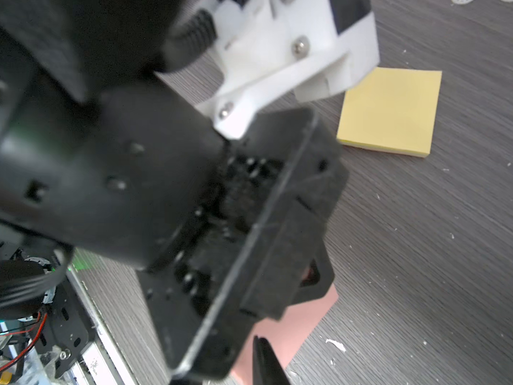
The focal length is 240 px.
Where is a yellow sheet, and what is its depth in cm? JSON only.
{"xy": [389, 106], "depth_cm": 21.9}
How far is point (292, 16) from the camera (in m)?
0.087
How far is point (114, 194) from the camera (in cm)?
5.9
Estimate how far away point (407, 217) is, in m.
0.208
